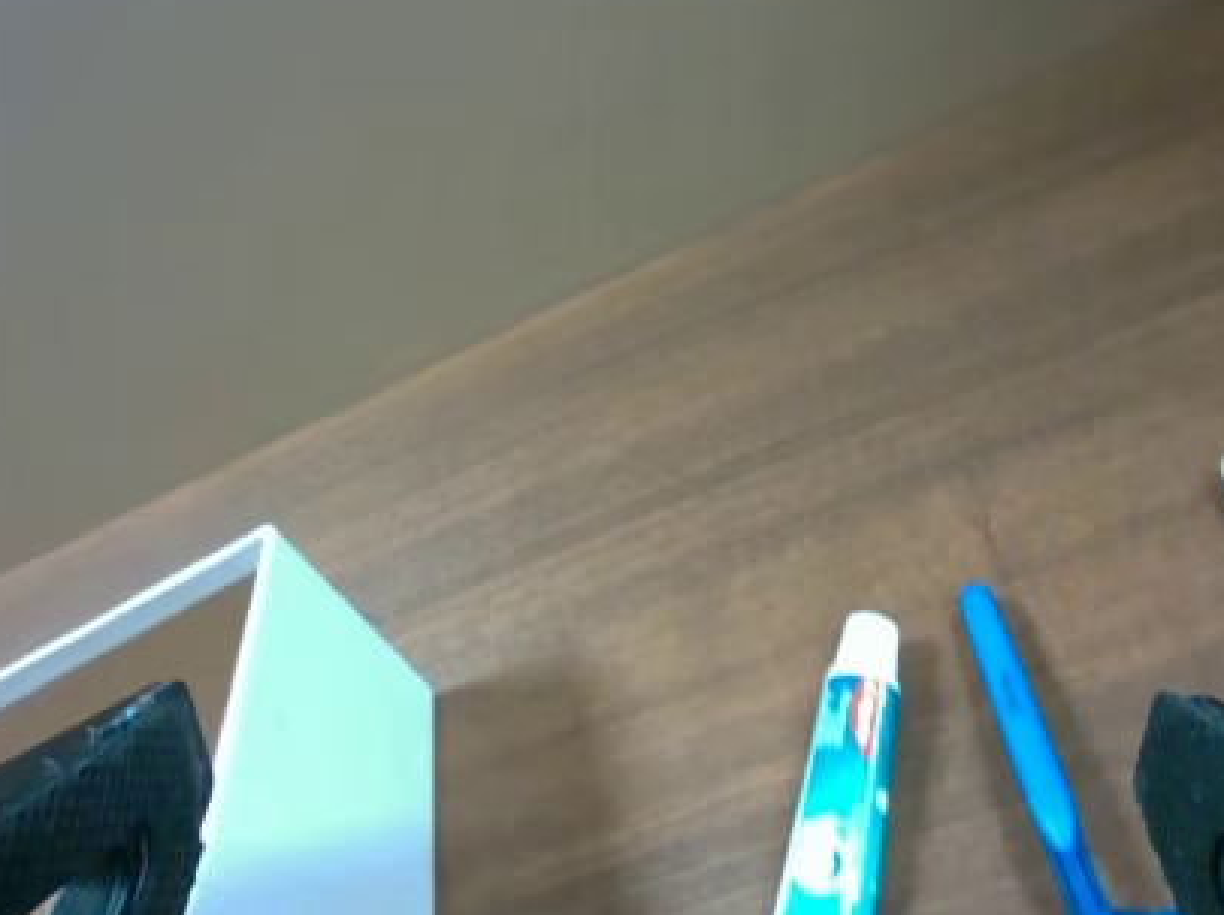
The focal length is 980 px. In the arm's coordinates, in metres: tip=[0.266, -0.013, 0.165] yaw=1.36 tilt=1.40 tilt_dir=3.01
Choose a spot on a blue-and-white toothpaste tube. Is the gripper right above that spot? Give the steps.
Blue-and-white toothpaste tube: pixel (832, 877)
Where the gripper would land: below the image
Error right in the image ≈ -0.037 m
Error up in the image ≈ 0.073 m
Image right, in the arm's axes = (cos(yaw), sin(yaw)) = (cos(1.36), sin(1.36)) = (0.209, 0.978)
Image up, in the arm's axes = (-sin(yaw), cos(yaw)) = (-0.978, 0.209)
Move = error right * image right + error up * image up = -0.037 * (0.209, 0.978) + 0.073 * (-0.978, 0.209) = (-0.079, -0.021) m
New position = tip + move = (0.266, -0.013) + (-0.079, -0.021) = (0.187, -0.034) m
Length of the move = sqrt((-0.079)^2 + (-0.021)^2) = 0.082 m
Lined up (within 0.02 m)? 0.082 >= 0.02, so no
